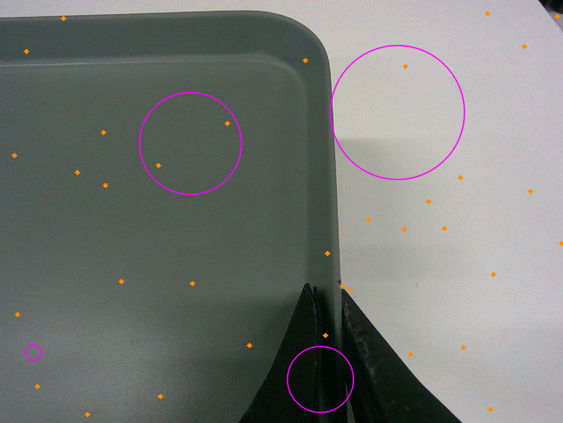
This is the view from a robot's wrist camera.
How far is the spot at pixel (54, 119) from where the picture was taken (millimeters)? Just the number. 140
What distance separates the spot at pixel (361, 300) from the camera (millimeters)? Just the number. 186
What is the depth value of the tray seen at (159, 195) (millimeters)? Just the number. 126
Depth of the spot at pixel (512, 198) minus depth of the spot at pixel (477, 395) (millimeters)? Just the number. 53
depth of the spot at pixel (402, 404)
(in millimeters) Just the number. 62
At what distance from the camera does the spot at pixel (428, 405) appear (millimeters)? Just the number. 62
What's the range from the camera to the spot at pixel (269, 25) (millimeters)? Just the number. 138
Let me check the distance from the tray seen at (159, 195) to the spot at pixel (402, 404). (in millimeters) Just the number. 101
